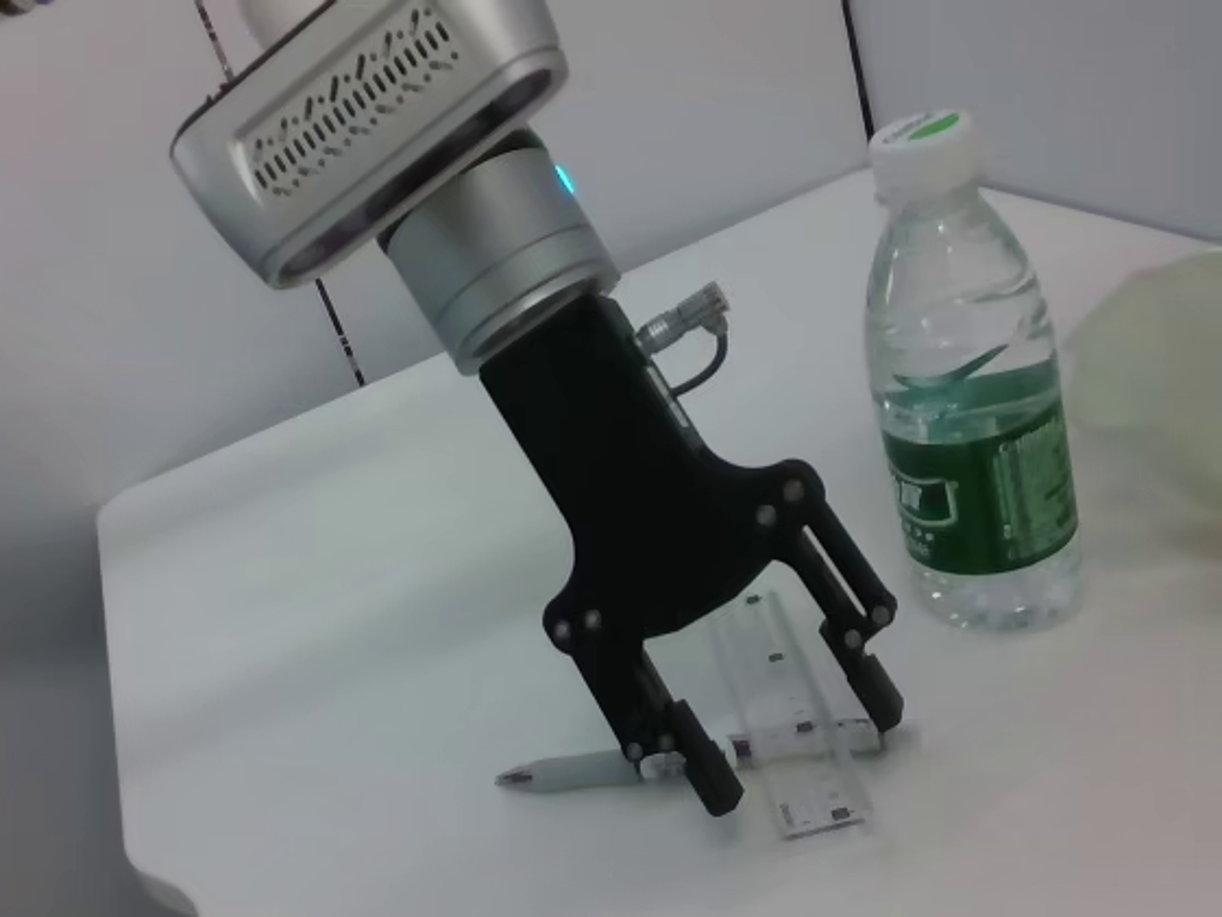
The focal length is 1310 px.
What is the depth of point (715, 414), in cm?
69.0
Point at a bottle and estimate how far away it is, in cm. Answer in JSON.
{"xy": [957, 327], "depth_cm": 41.7}
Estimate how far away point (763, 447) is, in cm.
64.4
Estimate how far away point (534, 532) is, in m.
0.642
